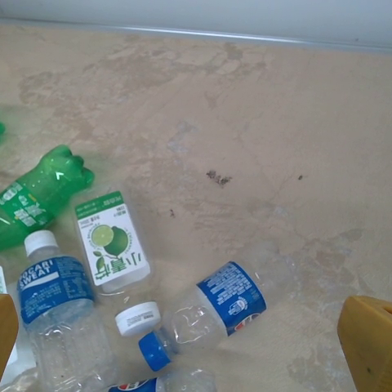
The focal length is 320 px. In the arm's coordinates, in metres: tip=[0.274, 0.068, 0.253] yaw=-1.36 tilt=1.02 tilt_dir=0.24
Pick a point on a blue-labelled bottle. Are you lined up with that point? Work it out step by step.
Blue-labelled bottle: pixel (221, 304)
Where the gripper would land if lowered vertically: (189, 366)
Offset right in the picture ≈ 0.028 m
Offset up in the picture ≈ 0.044 m
Picture right, in the arm's axes = (cos(yaw), sin(yaw)) = (cos(-1.36), sin(-1.36)) = (0.209, -0.978)
Picture up, in the arm's axes = (-sin(yaw), cos(yaw)) = (0.978, 0.209)
Move = offset right × picture right + offset up × picture up = 0.028 × (0.209, -0.978) + 0.044 × (0.978, 0.209) = (0.049, -0.018) m
New position = tip + move = (0.274, 0.068) + (0.049, -0.018) = (0.323, 0.050) m
Length of the move = √(0.049² + (-0.018)²) = 0.052 m
Lined up (within 0.02 m)? 0.052 ≥ 0.02, so no
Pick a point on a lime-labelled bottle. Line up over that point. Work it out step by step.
Lime-labelled bottle: pixel (110, 245)
Where the gripper would land if lowered vertically: (189, 366)
Offset right in the picture ≈ -0.076 m
Offset up in the picture ≈ 0.104 m
Picture right, in the arm's axes = (cos(yaw), sin(yaw)) = (cos(-1.36), sin(-1.36)) = (0.209, -0.978)
Picture up, in the arm's axes = (-sin(yaw), cos(yaw)) = (0.978, 0.209)
Move = offset right × picture right + offset up × picture up = -0.076 × (0.209, -0.978) + 0.104 × (0.978, 0.209) = (0.086, 0.096) m
New position = tip + move = (0.274, 0.068) + (0.086, 0.096) = (0.360, 0.164) m
Length of the move = √(0.086² + 0.096²) = 0.129 m
Lined up to begin with (within 0.02 m)? 0.129 ≥ 0.02, so no
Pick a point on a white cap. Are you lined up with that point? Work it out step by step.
White cap: pixel (41, 240)
Where the gripper would land if lowered vertically: (189, 366)
Offset right in the picture ≈ -0.147 m
Offset up in the picture ≈ 0.108 m
Picture right, in the arm's axes = (cos(yaw), sin(yaw)) = (cos(-1.36), sin(-1.36)) = (0.209, -0.978)
Picture up, in the arm's axes = (-sin(yaw), cos(yaw)) = (0.978, 0.209)
Move = offset right × picture right + offset up × picture up = -0.147 × (0.209, -0.978) + 0.108 × (0.978, 0.209) = (0.075, 0.166) m
New position = tip + move = (0.274, 0.068) + (0.075, 0.166) = (0.349, 0.234) m
Length of the move = √(0.075² + 0.166²) = 0.182 m
Lined up (within 0.02 m)? 0.182 ≥ 0.02, so no
